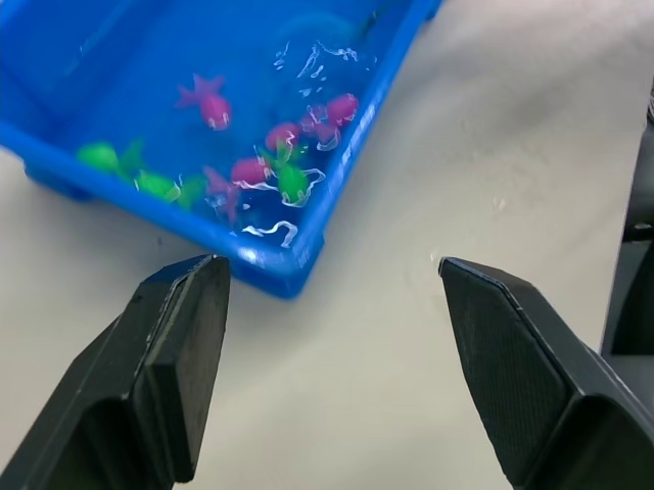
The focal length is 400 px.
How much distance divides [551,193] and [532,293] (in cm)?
22.2

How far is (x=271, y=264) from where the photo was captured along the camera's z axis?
0.15m

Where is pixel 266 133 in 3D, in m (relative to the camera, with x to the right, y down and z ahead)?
(-0.033, -0.064, 0.232)

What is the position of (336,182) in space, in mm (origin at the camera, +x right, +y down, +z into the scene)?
(6, -26, 172)

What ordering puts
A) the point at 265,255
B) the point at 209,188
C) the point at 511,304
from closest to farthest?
the point at 511,304 < the point at 265,255 < the point at 209,188

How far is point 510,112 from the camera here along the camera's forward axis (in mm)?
282

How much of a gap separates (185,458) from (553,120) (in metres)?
0.31

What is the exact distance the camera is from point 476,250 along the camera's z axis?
0.24 metres

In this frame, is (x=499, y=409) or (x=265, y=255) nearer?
(x=499, y=409)

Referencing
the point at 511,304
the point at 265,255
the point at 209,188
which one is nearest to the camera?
the point at 511,304

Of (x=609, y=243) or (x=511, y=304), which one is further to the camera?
(x=609, y=243)

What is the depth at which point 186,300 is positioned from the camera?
6.9cm

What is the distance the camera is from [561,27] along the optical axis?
1.025 feet

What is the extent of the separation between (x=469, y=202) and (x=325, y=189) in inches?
4.96

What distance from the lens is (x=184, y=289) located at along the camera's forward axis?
0.07 metres

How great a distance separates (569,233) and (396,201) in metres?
0.11

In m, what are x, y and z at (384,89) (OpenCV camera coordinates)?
(0.030, -0.075, 0.193)

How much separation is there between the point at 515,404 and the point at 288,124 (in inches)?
7.85

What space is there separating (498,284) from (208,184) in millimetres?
178

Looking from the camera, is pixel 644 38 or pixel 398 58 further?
pixel 644 38

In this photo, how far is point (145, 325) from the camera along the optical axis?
0.06m

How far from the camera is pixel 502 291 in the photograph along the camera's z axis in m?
0.07

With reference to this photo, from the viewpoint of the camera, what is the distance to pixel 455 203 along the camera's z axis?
0.835 feet
